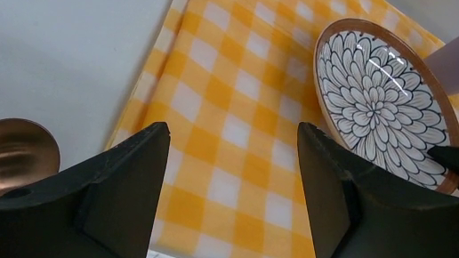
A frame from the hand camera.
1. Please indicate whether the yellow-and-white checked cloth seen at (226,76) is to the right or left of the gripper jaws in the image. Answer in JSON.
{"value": "left"}
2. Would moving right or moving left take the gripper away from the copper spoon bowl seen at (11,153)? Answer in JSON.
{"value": "right"}
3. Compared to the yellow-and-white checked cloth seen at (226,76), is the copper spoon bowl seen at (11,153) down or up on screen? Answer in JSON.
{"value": "down"}
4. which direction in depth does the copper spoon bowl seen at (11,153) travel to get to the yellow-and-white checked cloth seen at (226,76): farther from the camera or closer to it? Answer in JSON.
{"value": "farther"}
